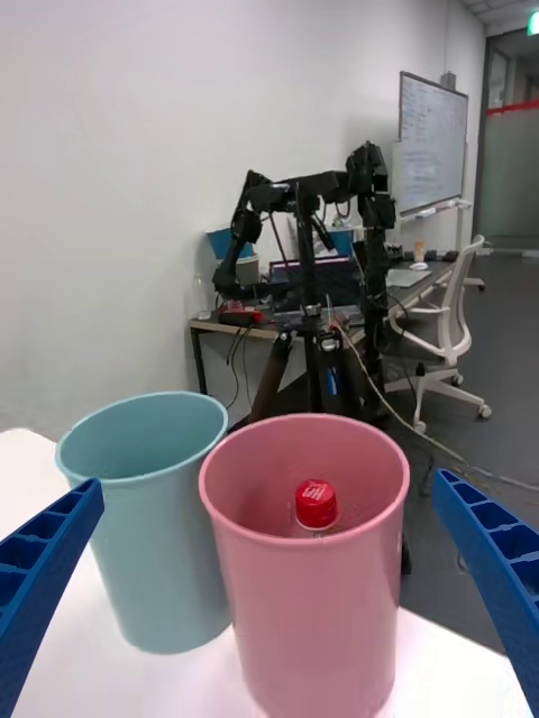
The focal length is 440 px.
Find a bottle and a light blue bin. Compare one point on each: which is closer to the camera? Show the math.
Bottle: pixel (201, 297), depth ~ 202.8 cm
Light blue bin: pixel (154, 546), depth ~ 38.8 cm
Compare the depths: 38.8 < 202.8
Closer: light blue bin
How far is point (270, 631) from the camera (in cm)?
32.4
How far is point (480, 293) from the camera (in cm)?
450.0
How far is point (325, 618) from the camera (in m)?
0.306
